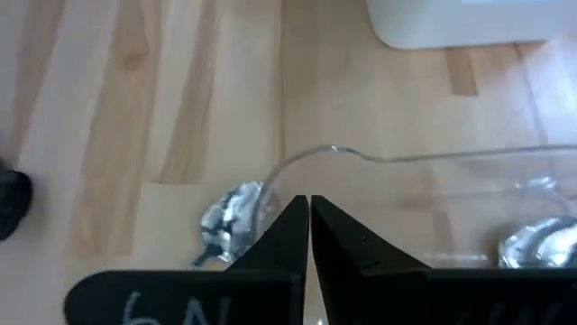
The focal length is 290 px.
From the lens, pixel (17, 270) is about 18.2 cm away.
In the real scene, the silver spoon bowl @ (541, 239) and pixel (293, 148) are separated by 19.0 cm, point to point.
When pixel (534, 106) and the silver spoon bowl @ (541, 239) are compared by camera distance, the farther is pixel (534, 106).
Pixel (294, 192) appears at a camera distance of 20.9 cm.
